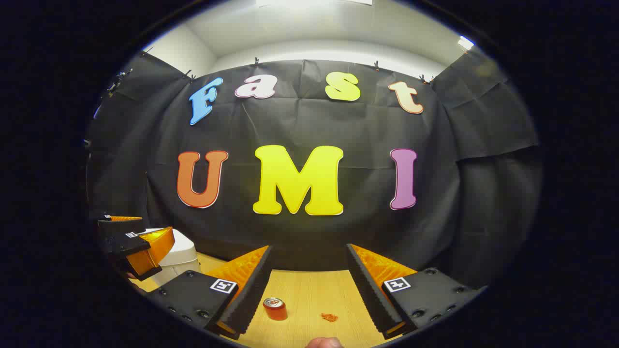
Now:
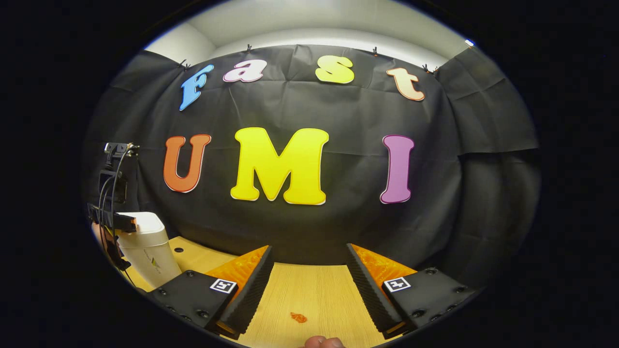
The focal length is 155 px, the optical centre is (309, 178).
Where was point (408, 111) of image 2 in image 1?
[410, 125]
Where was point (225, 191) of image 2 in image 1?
[247, 206]
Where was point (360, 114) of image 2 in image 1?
[368, 130]
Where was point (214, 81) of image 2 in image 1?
[226, 96]
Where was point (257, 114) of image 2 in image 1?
[275, 132]
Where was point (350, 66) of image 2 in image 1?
[356, 83]
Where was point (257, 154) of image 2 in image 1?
[278, 171]
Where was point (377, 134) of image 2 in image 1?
[385, 148]
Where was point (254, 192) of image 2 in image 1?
[277, 206]
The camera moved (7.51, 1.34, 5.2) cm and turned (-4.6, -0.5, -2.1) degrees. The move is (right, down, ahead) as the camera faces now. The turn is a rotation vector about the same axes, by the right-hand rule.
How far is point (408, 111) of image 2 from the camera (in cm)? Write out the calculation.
In image 1: (410, 125)
Lens distortion: too large to triangulate
Depth ≈ 58.4 cm
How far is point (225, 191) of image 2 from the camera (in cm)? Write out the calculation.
In image 1: (247, 206)
Lens distortion: too large to triangulate
Depth ≈ 52.6 cm
